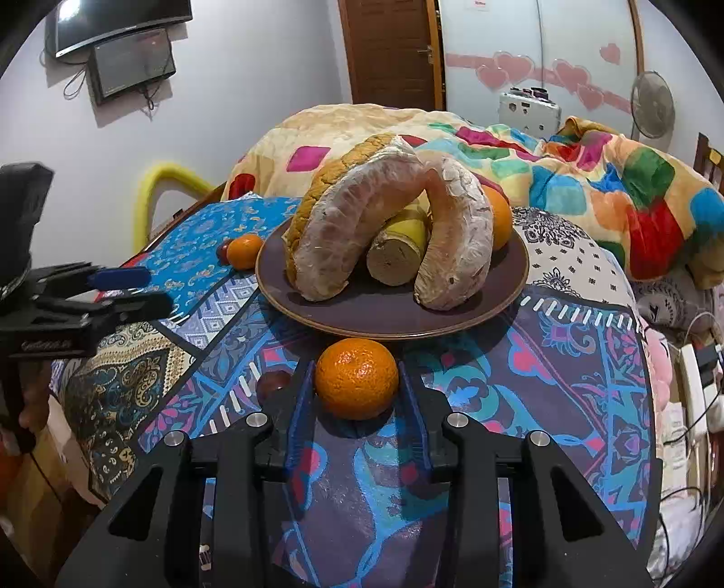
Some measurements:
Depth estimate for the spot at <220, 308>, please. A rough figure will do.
Maybe 19 cm.
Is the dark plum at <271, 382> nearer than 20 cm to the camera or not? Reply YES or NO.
YES
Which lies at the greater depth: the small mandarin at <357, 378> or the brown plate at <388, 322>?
the brown plate
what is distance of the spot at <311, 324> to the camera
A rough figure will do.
14 cm or so.
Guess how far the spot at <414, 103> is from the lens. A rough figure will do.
It's roughly 204 cm from the lens.
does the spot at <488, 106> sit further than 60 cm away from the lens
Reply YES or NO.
YES
